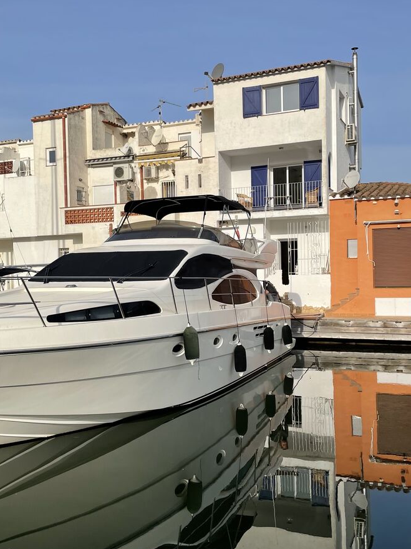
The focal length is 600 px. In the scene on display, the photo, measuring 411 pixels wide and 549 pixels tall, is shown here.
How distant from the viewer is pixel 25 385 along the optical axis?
24.4 ft

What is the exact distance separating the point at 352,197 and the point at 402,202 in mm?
1660

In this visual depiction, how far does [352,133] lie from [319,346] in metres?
10.5

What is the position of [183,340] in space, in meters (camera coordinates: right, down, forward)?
(-0.34, 1.01, 9.16)

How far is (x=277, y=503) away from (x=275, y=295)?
8515 millimetres

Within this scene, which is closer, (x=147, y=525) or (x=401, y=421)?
(x=147, y=525)

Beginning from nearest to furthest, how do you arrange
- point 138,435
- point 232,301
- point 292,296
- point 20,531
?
point 20,531 → point 138,435 → point 232,301 → point 292,296

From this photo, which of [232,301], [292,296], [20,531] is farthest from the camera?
[292,296]

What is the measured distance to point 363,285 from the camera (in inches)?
788

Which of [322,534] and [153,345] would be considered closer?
[322,534]

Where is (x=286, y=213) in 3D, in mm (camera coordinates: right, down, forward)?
(3041, -2273, 22428)

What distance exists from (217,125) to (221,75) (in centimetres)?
264

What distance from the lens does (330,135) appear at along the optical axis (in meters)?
22.6

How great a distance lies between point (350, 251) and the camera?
804 inches

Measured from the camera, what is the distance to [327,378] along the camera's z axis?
13.6 m

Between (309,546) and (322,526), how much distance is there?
462 millimetres

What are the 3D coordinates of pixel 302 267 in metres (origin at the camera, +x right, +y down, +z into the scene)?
(3.67, -0.29, 22.68)

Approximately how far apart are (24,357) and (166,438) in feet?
8.04

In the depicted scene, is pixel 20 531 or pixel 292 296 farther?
pixel 292 296

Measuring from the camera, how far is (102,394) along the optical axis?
26.6 feet

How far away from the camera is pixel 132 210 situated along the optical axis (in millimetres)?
13018

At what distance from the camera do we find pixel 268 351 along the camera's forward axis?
13.7m

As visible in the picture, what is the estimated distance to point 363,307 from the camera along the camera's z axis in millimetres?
19910
